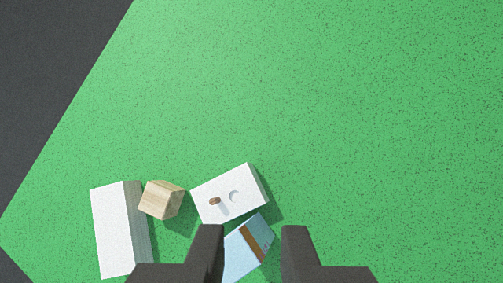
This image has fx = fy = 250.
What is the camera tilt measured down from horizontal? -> approx. 76°
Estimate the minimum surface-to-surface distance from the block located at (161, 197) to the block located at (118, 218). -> approx. 0.013 meters
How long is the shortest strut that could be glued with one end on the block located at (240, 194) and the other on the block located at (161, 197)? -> approx. 0.016 meters
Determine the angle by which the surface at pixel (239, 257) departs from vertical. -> approx. 90°
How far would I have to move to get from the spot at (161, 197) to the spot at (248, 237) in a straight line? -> approx. 0.116 meters
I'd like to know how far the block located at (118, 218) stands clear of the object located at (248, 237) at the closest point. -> approx. 0.104 meters
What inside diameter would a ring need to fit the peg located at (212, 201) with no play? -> approx. 0.007 meters
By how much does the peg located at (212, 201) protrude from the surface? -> approx. 0.015 meters
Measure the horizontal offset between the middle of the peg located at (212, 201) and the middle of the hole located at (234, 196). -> approx. 0.019 meters
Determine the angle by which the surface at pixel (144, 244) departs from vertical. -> approx. 0°
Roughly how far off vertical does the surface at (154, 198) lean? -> approx. 90°
